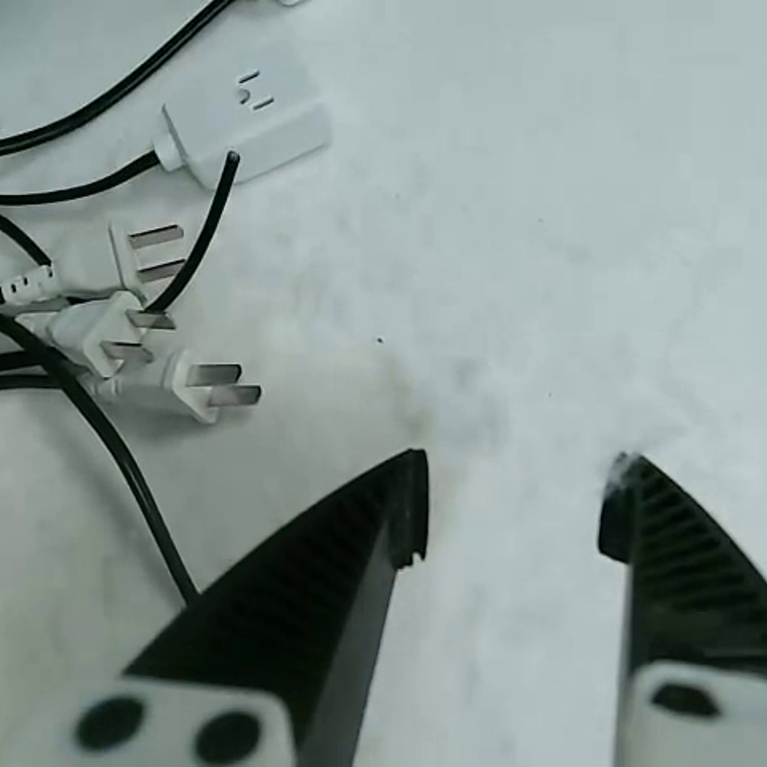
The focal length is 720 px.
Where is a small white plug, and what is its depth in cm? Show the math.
Pixel: (179, 384)
Edge pixels: (122, 370), (258, 400)
Size in the image = √((258 − 122)² + (400 − 370)²) = 139 px
Actual size ≈ 3.9 cm
Distance = focal length × actual size / size in the image = 720 × 3.9 / 139 = 20.2 cm
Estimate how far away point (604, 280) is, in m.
0.22
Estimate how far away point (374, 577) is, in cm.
10.7
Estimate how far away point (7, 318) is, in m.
0.22
